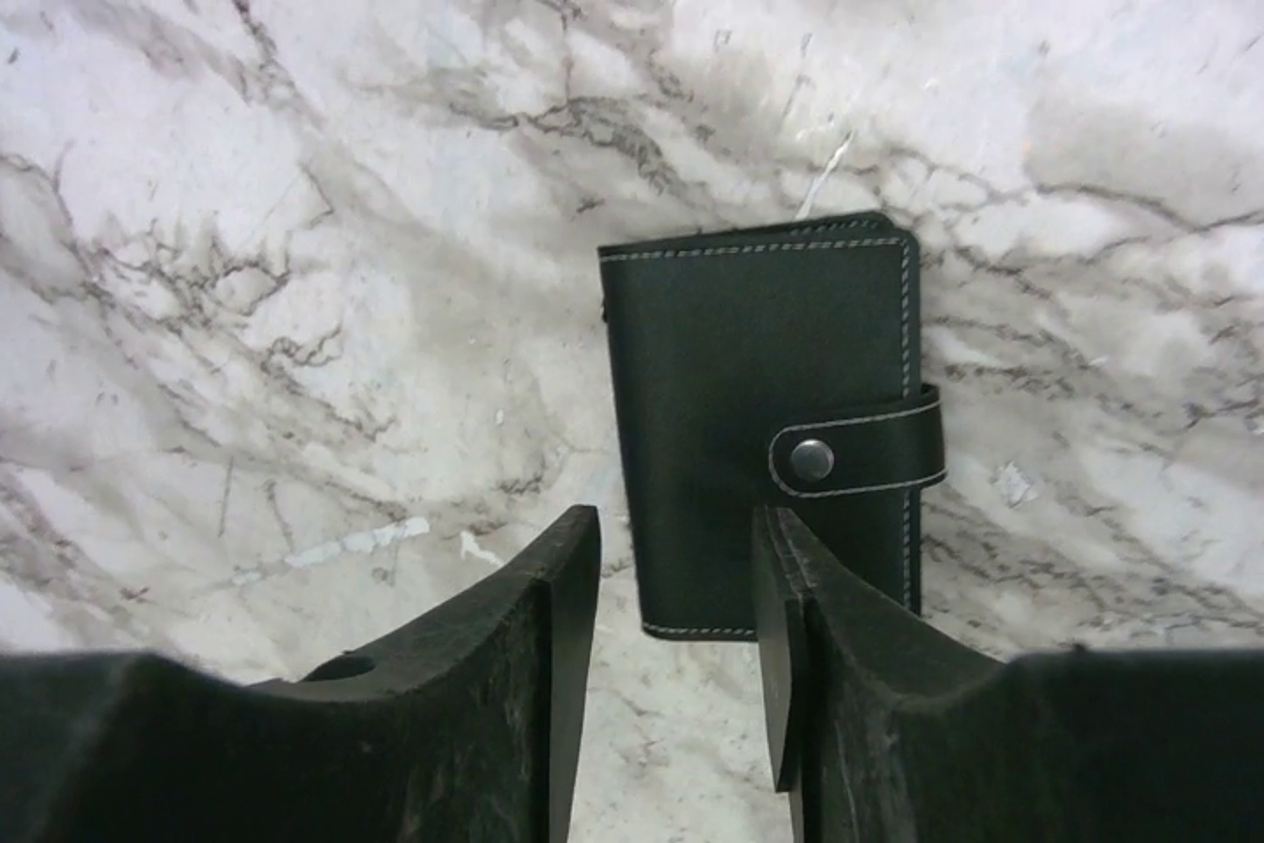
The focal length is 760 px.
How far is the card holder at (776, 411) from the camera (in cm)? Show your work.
Actual span: about 8.0 cm
Opposite edges: (622, 450), (939, 409)
Span in the image = sqrt((939 - 622)^2 + (450 - 409)^2) = 320 px
Distance from the camera = focal length * actual span / span in the image = 760 * 8.0 / 320 = 19.0 cm
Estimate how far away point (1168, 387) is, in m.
0.174
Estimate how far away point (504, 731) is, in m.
0.078
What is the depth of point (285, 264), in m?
0.233
